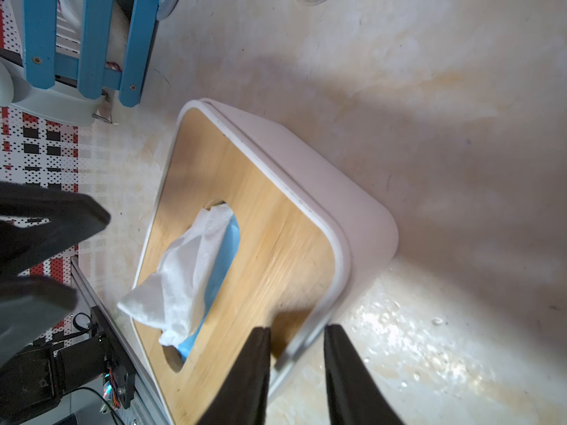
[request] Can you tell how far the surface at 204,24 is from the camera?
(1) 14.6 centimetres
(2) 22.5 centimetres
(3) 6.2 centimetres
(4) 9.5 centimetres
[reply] 2
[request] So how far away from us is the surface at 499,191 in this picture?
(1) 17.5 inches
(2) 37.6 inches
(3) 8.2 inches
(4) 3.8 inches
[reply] 4
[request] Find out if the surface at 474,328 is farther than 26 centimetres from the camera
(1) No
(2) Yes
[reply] 1
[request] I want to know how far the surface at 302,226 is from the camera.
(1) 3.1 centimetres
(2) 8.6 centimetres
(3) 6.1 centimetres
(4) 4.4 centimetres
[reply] 2
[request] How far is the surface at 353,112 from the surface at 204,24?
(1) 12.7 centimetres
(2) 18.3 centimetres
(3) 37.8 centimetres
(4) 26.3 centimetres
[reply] 2
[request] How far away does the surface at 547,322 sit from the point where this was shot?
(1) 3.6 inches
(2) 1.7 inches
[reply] 1
